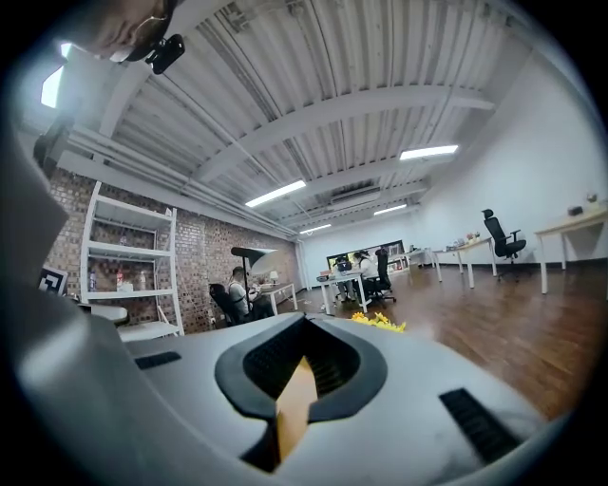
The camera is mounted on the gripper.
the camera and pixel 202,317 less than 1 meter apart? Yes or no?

No

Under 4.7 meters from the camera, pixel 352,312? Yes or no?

Yes

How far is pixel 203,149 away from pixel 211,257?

2.09 meters

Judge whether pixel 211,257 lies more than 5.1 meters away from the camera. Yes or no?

No

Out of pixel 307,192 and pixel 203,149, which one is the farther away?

Pixel 307,192

